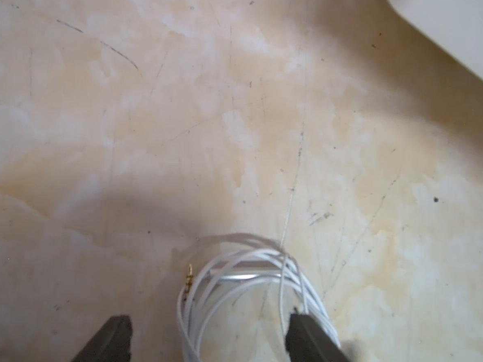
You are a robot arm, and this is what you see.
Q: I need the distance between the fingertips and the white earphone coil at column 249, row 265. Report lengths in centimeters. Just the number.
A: 5.0
